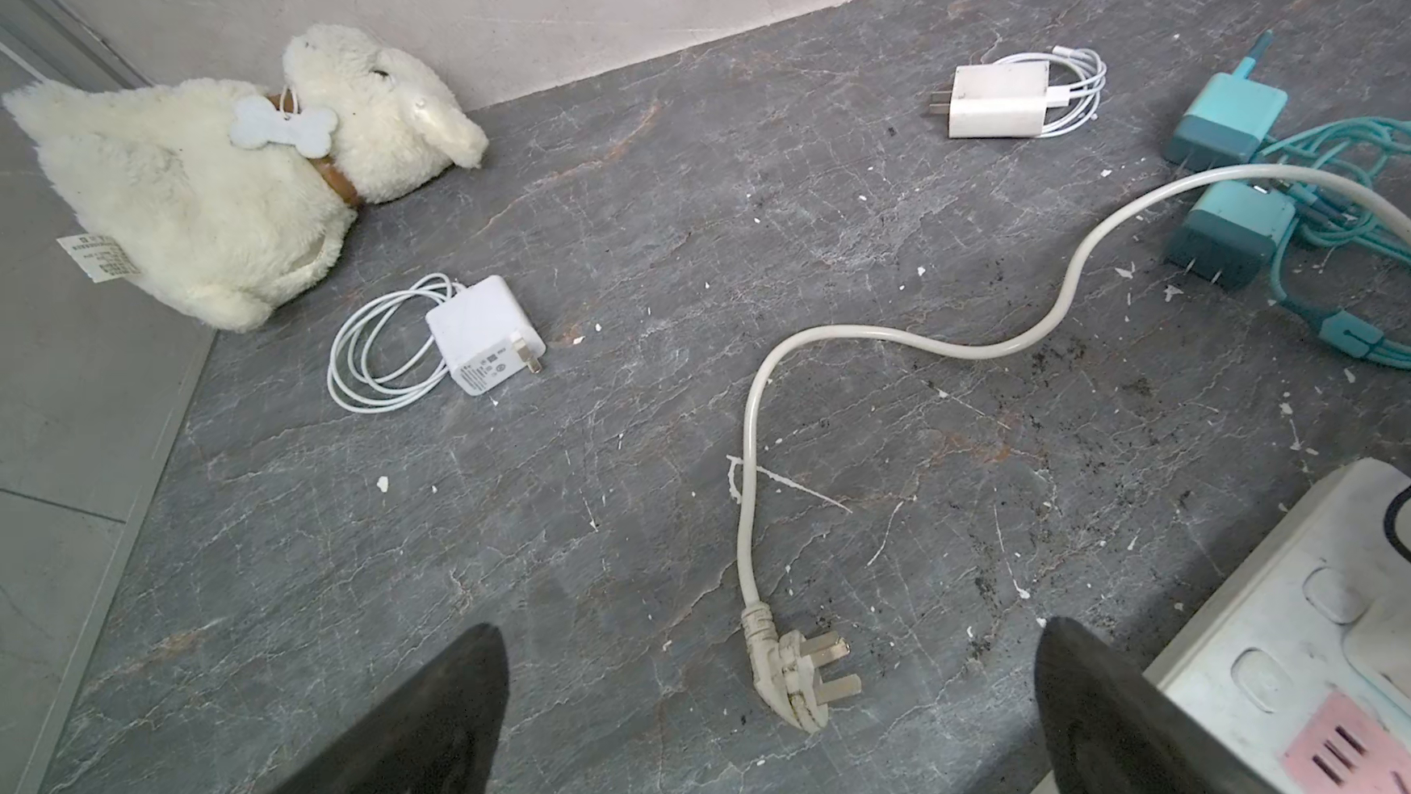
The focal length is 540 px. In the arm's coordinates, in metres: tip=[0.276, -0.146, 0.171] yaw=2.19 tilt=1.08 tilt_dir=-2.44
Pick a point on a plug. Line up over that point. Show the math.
Plug: pixel (791, 660)
Going straight down, the gripper lands at: (820, 712)
Error right in the picture ≈ -0.009 m
Error up in the picture ≈ 0.016 m
Picture right, in the arm's axes = (cos(yaw), sin(yaw)) = (cos(2.19), sin(2.19)) = (-0.580, 0.814)
Picture up, in the arm's axes = (-sin(yaw), cos(yaw)) = (-0.814, -0.580)
Move = error right · picture right + error up · picture up = -0.009 · (-0.580, 0.814) + 0.016 · (-0.814, -0.580) = (-0.008, -0.017) m
Goal = tip + move = (0.276, -0.146) + (-0.008, -0.017) = (0.268, -0.163) m
Distance to move = √((-0.008)² + (-0.017)²) = 0.019 m
Already lined up (within 0.02 m)? 0.019 < 0.02, so yes
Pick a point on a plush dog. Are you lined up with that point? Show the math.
Plush dog: pixel (226, 219)
Going straight down, the gripper lands at: (820, 712)
Error right in the picture ≈ -0.347 m
Error up in the picture ≈ 0.242 m
Picture right, in the arm's axes = (cos(yaw), sin(yaw)) = (cos(2.19), sin(2.19)) = (-0.580, 0.814)
Picture up, in the arm's axes = (-sin(yaw), cos(yaw)) = (-0.814, -0.580)
Move = error right · picture right + error up · picture up = -0.347 · (-0.580, 0.814) + 0.242 · (-0.814, -0.580) = (0.004, -0.423) m
Goal = tip + move = (0.276, -0.146) + (0.004, -0.423) = (0.280, -0.569) m
Distance to move = √(0.004² + (-0.423)²) = 0.423 m
Lined up (within 0.02 m)? 0.423 ≥ 0.02, so no
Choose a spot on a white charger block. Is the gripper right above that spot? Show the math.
White charger block: pixel (484, 333)
Going straight down, the gripper lands at: (820, 712)
Error right in the picture ≈ -0.184 m
Error up in the picture ≈ 0.178 m
Picture right, in the arm's axes = (cos(yaw), sin(yaw)) = (cos(2.19), sin(2.19)) = (-0.580, 0.814)
Picture up, in the arm's axes = (-sin(yaw), cos(yaw)) = (-0.814, -0.580)
Move = error right · picture right + error up · picture up = -0.184 · (-0.580, 0.814) + 0.178 · (-0.814, -0.580) = (-0.038, -0.253) m
Goal = tip + move = (0.276, -0.146) + (-0.038, -0.253) = (0.238, -0.399) m
Distance to move = √((-0.038)² + (-0.253)²) = 0.256 m
Lined up (within 0.02 m)? 0.256 ≥ 0.02, so no
